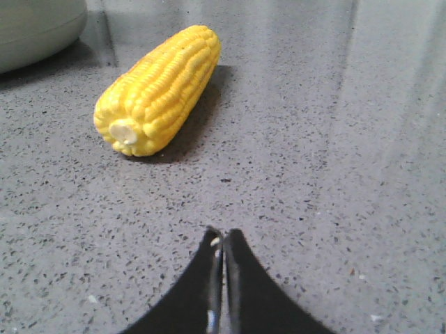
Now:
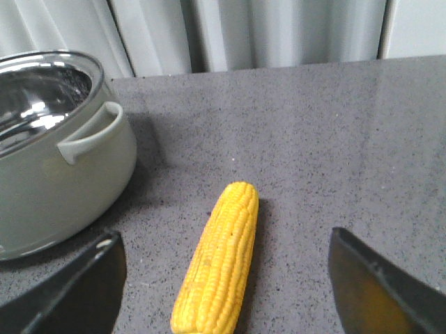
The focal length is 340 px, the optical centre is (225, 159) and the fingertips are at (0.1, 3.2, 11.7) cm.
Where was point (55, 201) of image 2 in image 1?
out of view
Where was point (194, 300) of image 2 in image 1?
[126, 82]
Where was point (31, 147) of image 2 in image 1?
out of view
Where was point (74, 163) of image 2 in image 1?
out of view
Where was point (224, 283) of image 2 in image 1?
[168, 76]
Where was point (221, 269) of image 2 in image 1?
[166, 66]
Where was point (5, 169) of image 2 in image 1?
out of view
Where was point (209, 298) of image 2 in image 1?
[145, 81]
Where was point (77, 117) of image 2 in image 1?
out of view
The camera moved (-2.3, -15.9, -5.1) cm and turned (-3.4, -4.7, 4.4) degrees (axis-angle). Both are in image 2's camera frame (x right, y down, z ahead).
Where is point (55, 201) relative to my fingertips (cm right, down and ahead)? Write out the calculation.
In image 1: out of view, so can't triangulate
Estimated depth ≈ 32.0 cm
Right of the camera = (x - centre x) * depth / focal length = (55 - 225) * 32.0 / 340 = -16.0 cm
Down from the camera = (y - centre y) * depth / focal length = (201 - 159) * 32.0 / 340 = 4.0 cm
Offset = (right, down, depth) - fingertips = (-16.0, 4.0, 32.0) - (0.1, 3.2, 11.7) = (-16.1, 0.8, 20.3) cm
Would closing now pinch that exact spot? no
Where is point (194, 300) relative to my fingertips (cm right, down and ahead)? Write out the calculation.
In image 1: (126, 82)
Lens distortion: small
Without the rotation = (126, 82) rotated by (3.4, 4.7, -4.4) degrees = (148, 69)
Disparity in y = 69 - 300 = -231 px
Pixels from centre = 69 - 159 = -90 px
Depth = (focal length * move down - pixels from centre * move ahead) / disparity = (340 * (-15.9) - (-90) * (-5.1)) / (-231) = (-5406 - 459) / (-231) = -5865 / (-231) = 25.4 cm
Right of the camera = (x - centre x) * depth / focal length = (194 - 225) * 25.4 / 340 = -2.3 cm
Down from the camera = (y - centre y) * depth / focal length = (300 - 159) * 25.4 / 340 = 10.5 cm
Offset = (right, down, depth) - fingertips = (-2.3, 10.5, 25.4) - (0.1, 3.2, 11.7) = (-2.4, 7.3, 13.7) cm
Would closing now pinch that exact spot? no
